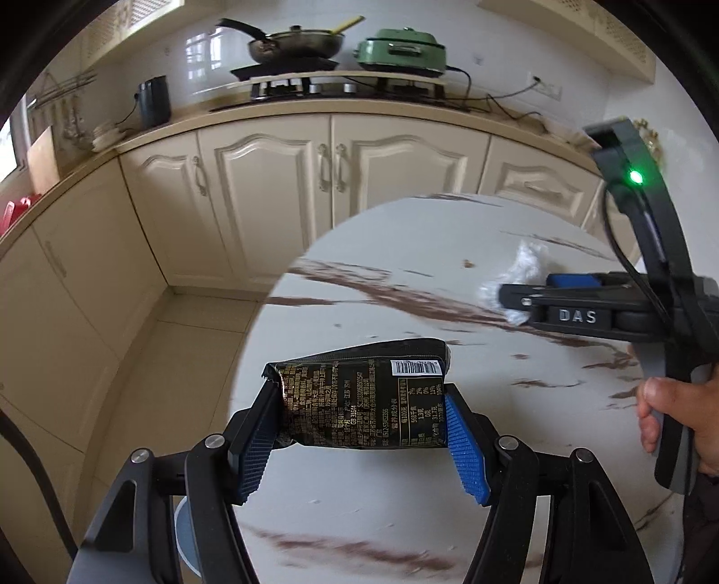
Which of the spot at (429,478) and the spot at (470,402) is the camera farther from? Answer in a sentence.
The spot at (470,402) is the farther one.
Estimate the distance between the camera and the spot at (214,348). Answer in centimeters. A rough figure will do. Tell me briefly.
Around 94 centimetres.
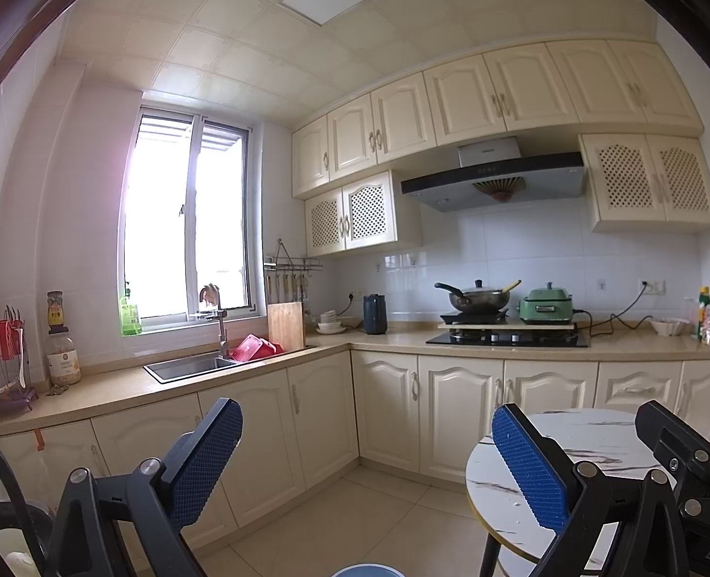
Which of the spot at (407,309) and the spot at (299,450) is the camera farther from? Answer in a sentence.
The spot at (407,309) is the farther one.
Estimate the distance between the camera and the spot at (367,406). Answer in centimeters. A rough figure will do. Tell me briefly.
Around 160 centimetres.
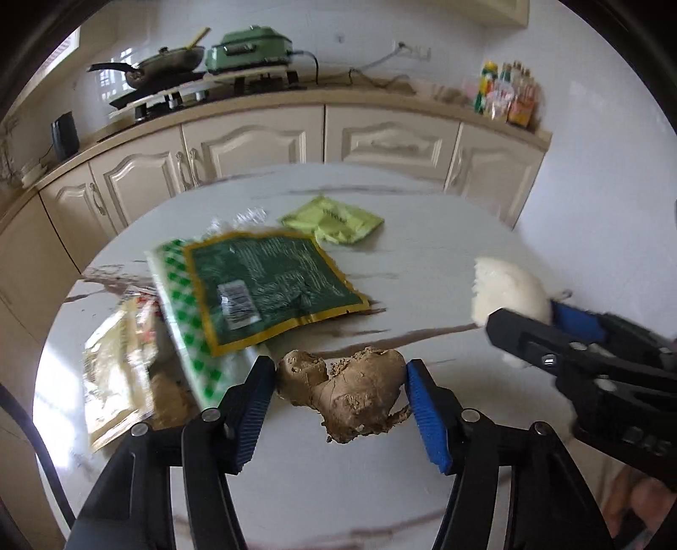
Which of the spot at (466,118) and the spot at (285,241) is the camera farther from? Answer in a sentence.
The spot at (466,118) is the farther one.
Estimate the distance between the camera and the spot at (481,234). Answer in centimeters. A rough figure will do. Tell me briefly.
Around 26 centimetres.
